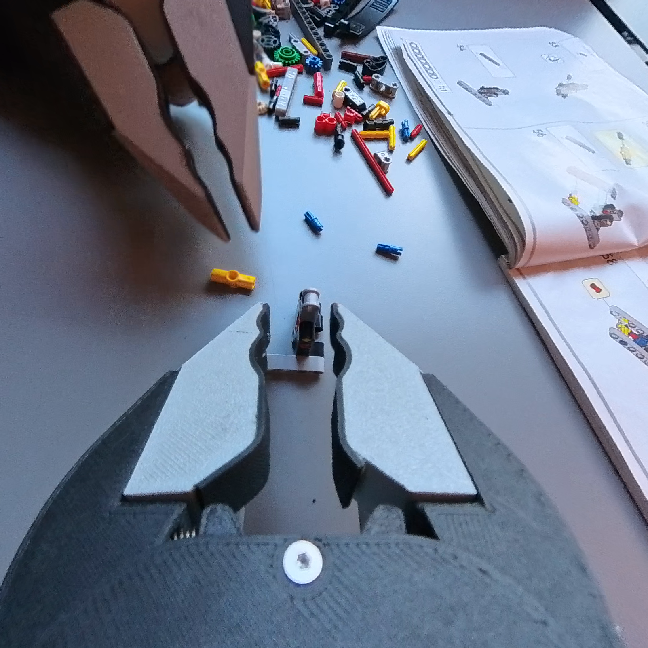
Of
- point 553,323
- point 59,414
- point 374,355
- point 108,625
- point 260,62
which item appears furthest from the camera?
point 260,62

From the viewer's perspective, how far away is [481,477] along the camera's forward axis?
0.068 metres

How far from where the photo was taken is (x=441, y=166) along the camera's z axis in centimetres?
25.3

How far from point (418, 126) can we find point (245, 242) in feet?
0.555

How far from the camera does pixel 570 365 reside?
18.9 centimetres

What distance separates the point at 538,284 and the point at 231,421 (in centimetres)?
21.1

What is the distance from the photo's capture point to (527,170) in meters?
0.230

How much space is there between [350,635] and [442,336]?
167mm

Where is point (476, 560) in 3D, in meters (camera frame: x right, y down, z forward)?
(0.023, 0.037, 0.050)

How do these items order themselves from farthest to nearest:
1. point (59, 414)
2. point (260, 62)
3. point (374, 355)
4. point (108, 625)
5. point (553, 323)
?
1. point (260, 62)
2. point (553, 323)
3. point (59, 414)
4. point (374, 355)
5. point (108, 625)

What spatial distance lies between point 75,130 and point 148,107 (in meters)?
0.132

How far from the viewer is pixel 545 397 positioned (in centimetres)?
18.5

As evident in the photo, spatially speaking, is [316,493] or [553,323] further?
[553,323]

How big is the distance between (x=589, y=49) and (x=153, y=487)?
498 mm

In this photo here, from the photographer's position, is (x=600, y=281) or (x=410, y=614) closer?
(x=410, y=614)

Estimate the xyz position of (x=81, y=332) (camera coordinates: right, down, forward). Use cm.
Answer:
(-12.6, 0.4, 16.0)

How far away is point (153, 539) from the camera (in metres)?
0.052

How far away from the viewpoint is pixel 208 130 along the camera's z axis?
0.236 metres

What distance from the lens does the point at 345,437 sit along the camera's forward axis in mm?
74

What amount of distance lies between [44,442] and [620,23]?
64.4 centimetres

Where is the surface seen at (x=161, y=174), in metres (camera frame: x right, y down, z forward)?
(-0.074, -0.068, 0.146)

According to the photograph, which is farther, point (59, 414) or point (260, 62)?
point (260, 62)

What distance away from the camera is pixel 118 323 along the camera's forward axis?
0.541 feet
